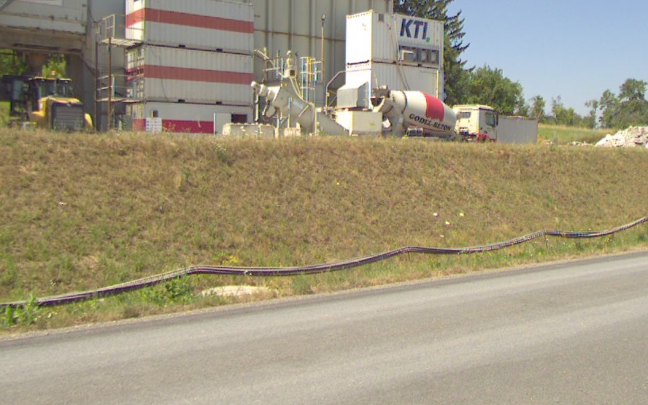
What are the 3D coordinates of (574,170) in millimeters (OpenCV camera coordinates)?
(7813, -971, 22447)

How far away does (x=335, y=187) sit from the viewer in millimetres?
15811

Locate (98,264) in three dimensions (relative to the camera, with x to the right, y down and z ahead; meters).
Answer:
(-3.33, 0.88, 10.83)

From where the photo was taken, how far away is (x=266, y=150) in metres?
16.0

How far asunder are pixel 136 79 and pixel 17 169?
24.0m

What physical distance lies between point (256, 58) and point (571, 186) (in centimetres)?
2491

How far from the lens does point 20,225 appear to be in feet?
36.2

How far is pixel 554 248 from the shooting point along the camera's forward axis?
1417 centimetres

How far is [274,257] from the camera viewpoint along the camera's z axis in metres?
12.4

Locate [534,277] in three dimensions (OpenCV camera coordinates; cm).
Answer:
(295, 101, 1016)

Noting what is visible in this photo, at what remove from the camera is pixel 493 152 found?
2107 cm

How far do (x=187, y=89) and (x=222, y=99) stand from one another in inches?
80.3

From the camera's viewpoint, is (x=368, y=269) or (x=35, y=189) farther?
(x=35, y=189)

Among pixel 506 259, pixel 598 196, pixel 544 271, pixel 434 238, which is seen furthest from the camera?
pixel 598 196

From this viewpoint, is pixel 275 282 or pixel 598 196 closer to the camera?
pixel 275 282

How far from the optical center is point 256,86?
34434 millimetres

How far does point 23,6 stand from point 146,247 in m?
26.2

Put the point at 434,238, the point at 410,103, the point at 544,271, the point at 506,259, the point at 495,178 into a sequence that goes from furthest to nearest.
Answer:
the point at 410,103, the point at 495,178, the point at 434,238, the point at 506,259, the point at 544,271

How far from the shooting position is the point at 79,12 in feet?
115

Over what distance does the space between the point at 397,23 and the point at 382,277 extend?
114ft

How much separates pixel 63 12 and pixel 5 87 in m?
4.53

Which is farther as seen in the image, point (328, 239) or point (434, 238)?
point (434, 238)

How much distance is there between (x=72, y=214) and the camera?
38.5 feet
